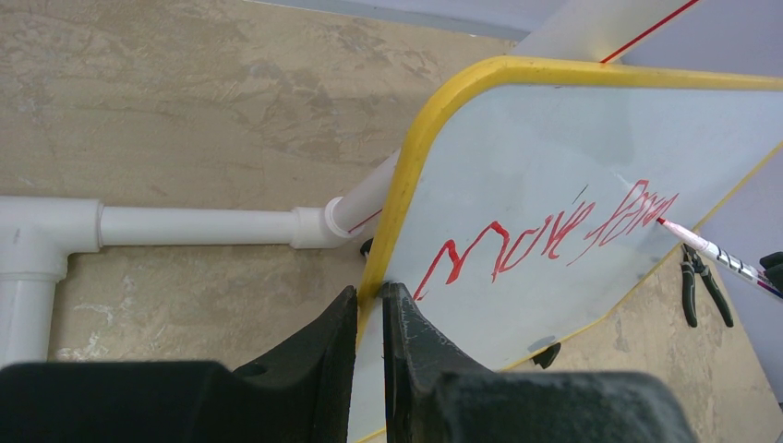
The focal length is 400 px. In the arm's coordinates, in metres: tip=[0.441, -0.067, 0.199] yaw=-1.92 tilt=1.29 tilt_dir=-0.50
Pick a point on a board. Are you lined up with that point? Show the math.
Board: at (561, 149)
Going straight down, the gripper lands at: (376, 290)
Gap right in the picture ≈ 0.048 m
Gap up in the picture ≈ 0.046 m
Picture right, in the arm's axes = (cos(yaw), sin(yaw)) = (cos(-1.92), sin(-1.92)) = (-0.342, -0.940)
Picture up, in the arm's axes = (-sin(yaw), cos(yaw)) = (0.940, -0.342)
Move = gap right × picture right + gap up × picture up = 0.048 × (-0.342, -0.940) + 0.046 × (0.940, -0.342) = (0.027, -0.061) m
Goal = tip + move = (0.441, -0.067) + (0.027, -0.061) = (0.468, -0.128) m
Length of the move = √(0.027² + (-0.061)²) = 0.067 m
Lined up (within 0.02 m)? 0.067 ≥ 0.02, so no
